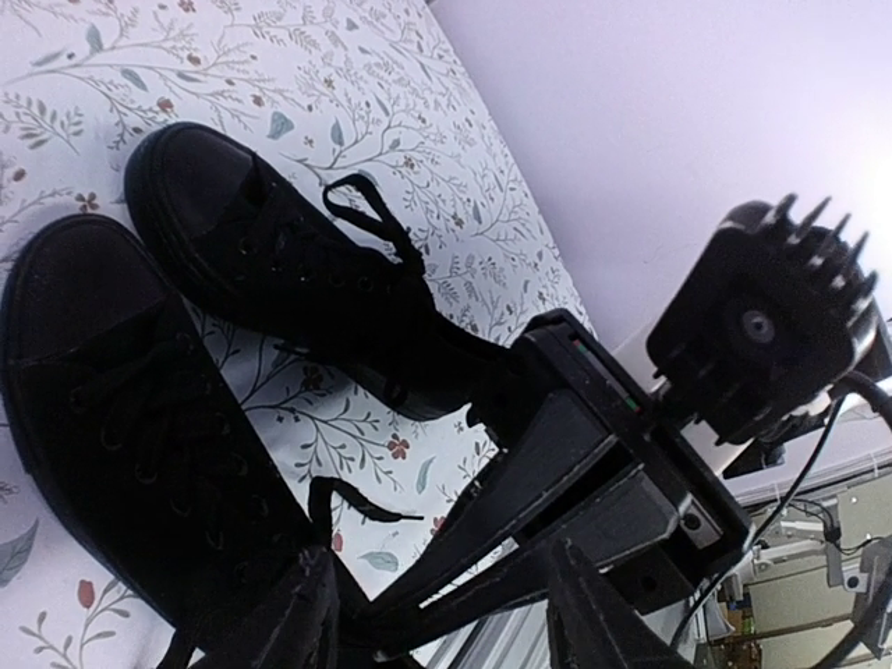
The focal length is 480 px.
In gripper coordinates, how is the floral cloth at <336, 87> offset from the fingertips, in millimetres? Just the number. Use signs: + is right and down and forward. -94, -117, 367
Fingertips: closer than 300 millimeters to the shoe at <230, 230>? Yes
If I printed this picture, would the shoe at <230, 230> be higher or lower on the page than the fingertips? Higher
